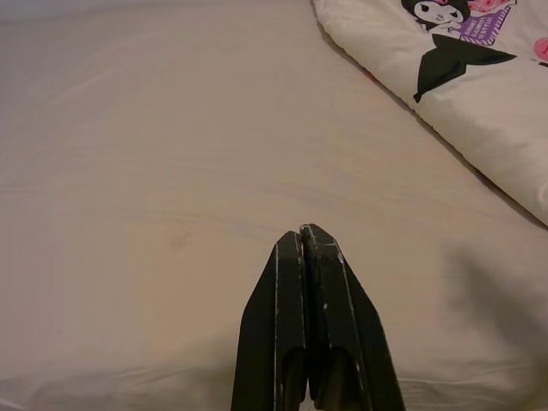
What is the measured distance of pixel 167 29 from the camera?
81.4 centimetres

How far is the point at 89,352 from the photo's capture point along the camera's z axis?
395 mm

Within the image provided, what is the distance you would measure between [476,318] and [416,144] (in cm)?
28.7

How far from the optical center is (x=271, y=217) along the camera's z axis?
1.591 ft

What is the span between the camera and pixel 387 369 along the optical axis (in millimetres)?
63

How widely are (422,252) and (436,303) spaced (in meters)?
0.07

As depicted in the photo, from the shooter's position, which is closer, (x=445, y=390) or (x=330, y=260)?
(x=330, y=260)

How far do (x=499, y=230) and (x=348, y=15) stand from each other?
50.8cm

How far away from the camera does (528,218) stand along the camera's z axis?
506 mm

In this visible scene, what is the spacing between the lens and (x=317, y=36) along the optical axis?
77.8 cm

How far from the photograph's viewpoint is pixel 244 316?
7.5 cm

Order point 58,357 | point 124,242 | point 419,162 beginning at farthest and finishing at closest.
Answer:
point 419,162 → point 124,242 → point 58,357

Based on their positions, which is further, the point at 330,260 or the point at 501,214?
the point at 501,214

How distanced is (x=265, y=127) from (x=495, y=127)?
0.35 meters

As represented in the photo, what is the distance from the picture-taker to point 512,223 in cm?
50.1

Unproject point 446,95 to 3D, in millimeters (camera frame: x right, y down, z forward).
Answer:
(274, -176, 560)

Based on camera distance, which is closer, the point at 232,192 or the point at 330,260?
the point at 330,260

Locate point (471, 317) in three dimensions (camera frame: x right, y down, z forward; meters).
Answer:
(0.237, 0.134, 0.420)

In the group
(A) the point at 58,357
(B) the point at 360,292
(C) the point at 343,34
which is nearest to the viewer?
(B) the point at 360,292

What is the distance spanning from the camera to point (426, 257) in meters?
0.46

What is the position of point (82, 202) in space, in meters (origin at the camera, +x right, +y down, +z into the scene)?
(-0.274, -0.004, 0.506)

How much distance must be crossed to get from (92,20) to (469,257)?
955mm

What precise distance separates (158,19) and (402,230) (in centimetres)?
74.7
